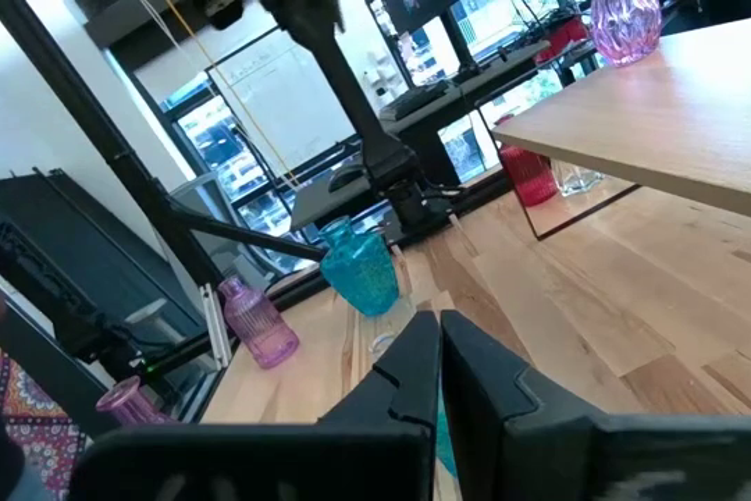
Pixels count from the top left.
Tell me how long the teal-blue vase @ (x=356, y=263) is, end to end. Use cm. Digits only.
12.9

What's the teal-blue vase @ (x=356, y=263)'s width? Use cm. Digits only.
8.7

